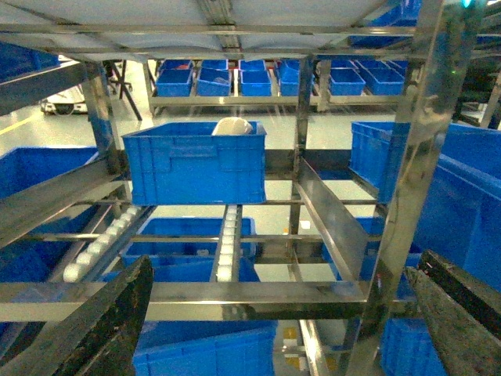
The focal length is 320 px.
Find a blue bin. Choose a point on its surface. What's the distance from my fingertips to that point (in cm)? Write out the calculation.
Where the fingertips would meet: at (286, 267), depth ~ 10.0 cm
Blue bin: at (182, 164), depth ~ 70.2 cm
Forward = object depth - fingertip depth = 70.2 - 10.0 = 60.2 cm
Right of the fingertips ~ -17.9 cm
Down from the fingertips ~ -9.1 cm
Straight-line distance = sqrt(forward**2 + right**2 + down**2) = sqrt(60.2**2 + (-17.9)**2 + (-9.1)**2) = 63.5 cm
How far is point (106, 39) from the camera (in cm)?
60.0
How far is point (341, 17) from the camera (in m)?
0.444
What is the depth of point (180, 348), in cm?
63.0
